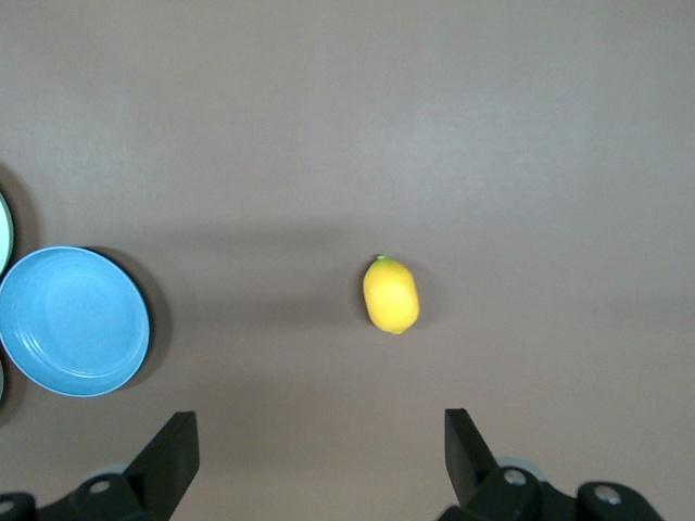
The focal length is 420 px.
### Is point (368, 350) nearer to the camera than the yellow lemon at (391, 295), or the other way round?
The yellow lemon at (391, 295)

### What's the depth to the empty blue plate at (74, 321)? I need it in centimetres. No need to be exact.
About 54 centimetres

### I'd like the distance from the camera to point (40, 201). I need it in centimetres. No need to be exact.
About 52 centimetres

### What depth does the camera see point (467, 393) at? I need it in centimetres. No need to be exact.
About 53 centimetres

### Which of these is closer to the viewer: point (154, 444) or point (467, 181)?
Point (154, 444)

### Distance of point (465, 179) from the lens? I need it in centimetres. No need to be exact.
About 49 centimetres

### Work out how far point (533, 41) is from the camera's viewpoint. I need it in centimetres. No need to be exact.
About 46 centimetres

